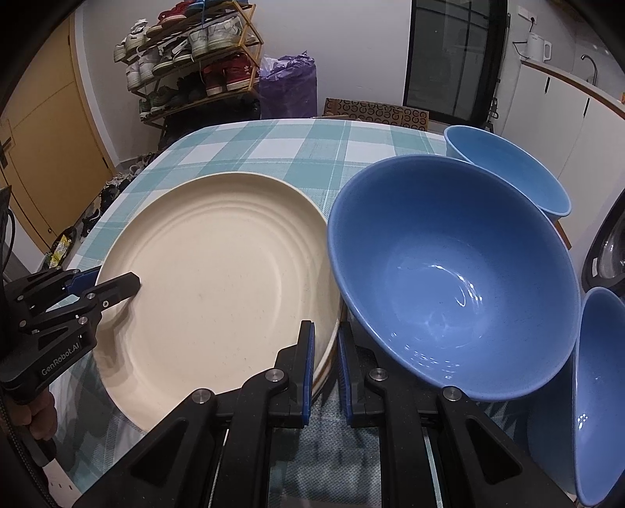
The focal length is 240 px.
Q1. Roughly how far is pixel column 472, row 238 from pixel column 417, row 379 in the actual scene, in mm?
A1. About 149 mm.

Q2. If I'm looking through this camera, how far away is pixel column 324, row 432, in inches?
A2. It's roughly 5.2 in from the lens.

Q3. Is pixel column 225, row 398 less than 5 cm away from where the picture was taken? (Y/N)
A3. N

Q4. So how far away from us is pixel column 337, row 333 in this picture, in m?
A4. Its depth is about 0.116 m.

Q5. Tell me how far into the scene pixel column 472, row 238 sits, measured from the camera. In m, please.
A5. The camera is 0.174 m from pixel column 472, row 238.

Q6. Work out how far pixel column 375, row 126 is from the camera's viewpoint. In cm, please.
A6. About 40.6 cm from the camera.

